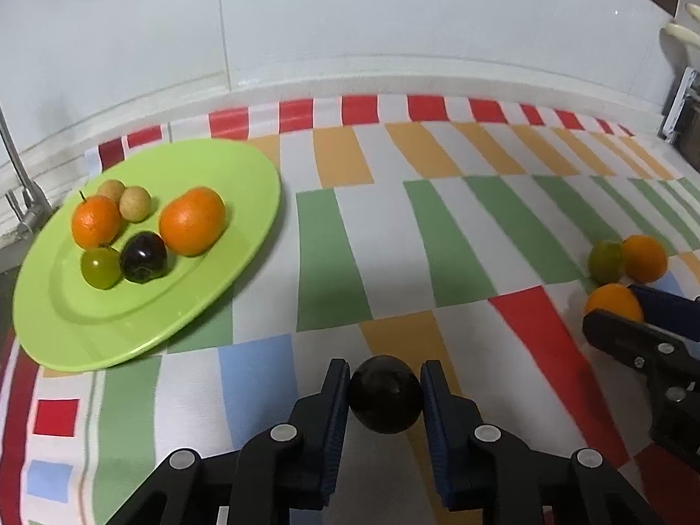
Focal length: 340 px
[INFO] the dark plum at (384, 402) width (inches): 1.0
[INFO] the green plate at (111, 317) depth estimate (inches): 5.7
